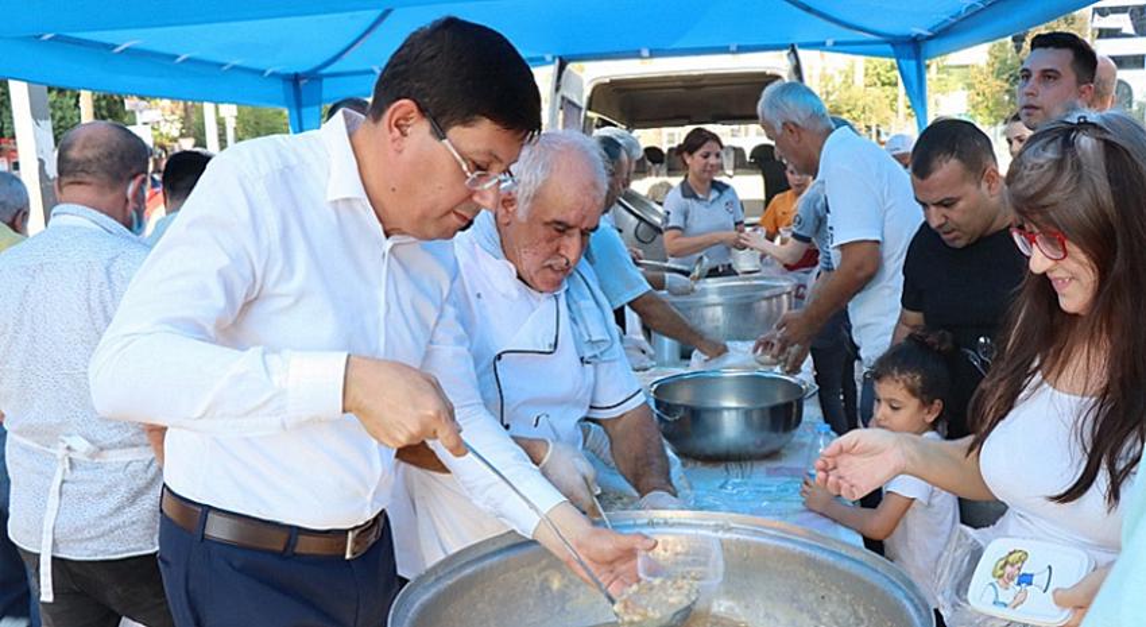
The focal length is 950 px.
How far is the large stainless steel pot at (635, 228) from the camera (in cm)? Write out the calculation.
Endpoints: (640, 193), (640, 258)
Real span ≈ 35.1 cm
Apparent span = 258 - 193 = 65 px
Depth = focal length × real span / apparent span = 950 × 35.1 / 65 = 513.0 cm
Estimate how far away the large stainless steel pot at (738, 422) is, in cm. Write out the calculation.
Endpoints: (654, 415), (803, 415)
Real span ≈ 31.9 cm
Apparent span = 803 - 654 = 149 px
Depth = focal length × real span / apparent span = 950 × 31.9 / 149 = 203.4 cm
